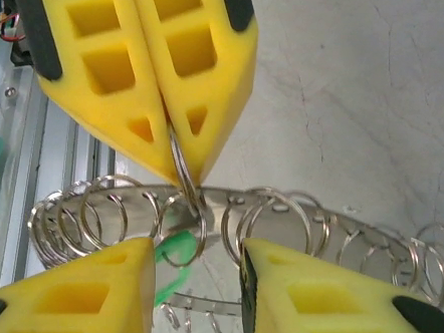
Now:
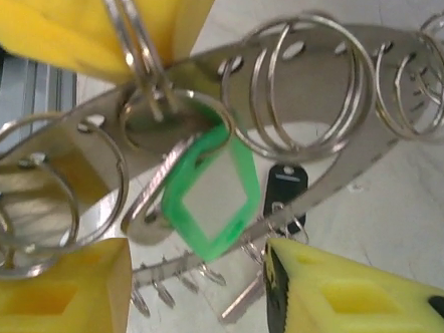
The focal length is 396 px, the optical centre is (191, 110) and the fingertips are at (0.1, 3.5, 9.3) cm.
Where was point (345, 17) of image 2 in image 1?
[357, 55]
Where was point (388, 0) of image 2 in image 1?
[398, 43]
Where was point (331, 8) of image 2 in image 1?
[347, 45]
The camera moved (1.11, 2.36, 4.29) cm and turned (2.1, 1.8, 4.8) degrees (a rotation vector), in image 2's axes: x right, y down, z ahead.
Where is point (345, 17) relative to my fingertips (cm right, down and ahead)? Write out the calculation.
In image 1: (357, 55)
Lens distortion: small
With the camera's turn undone = (357, 55) rotated by (-2.1, -1.8, -4.8) degrees = (337, 57)
Parallax in y = 57 − 17 = 40 px
Pixels from centre = 57 − 110 = -53 px
Depth = (focal length × move down − pixels from centre × move ahead) / parallax = (396 × 2.36 − (-53) × 4.29) / 40 = (934.56 − (-227.37)) / 40 = 1161.93 / 40 = 29.0 cm
Right of the camera = (x − centre x) × depth / focal length = (345 − 191) × 29.0 / 396 = 11.3 cm
Down from the camera = (y − centre y) × depth / focal length = (17 − 110) × 29.0 / 396 = -6.8 cm
From the fingertips = (right, down, depth) − fingertips = (11.3, -6.8, 29.0) − (0.1, 3.5, 9.3) = (11.2, -10.3, 19.7) cm
Between the fingers? no
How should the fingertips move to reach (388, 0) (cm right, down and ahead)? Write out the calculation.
In image 1: (398, 43)
Lens distortion: small
With the camera's turn undone = (398, 43) rotated by (-2.1, -1.8, -4.8) degrees = (376, 43)
Parallax in y = 43 − 0 = 43 px
Pixels from centre = 43 − 110 = -67 px
Depth = (focal length × move down − pixels from centre × move ahead) / parallax = (396 × 2.36 − (-67) × 4.29) / 43 = (934.56 − (-287.43)) / 43 = 1221.99 / 43 = 28.4 cm
Right of the camera ≈ 14.3 cm
Down from the camera ≈ -8.0 cm
From the fingertips = (right, down, depth) − fingertips = (14.3, -8.0, 28.4) − (0.1, 3.5, 9.3) = (14.2, -11.5, 19.1) cm
Between the fingers? no
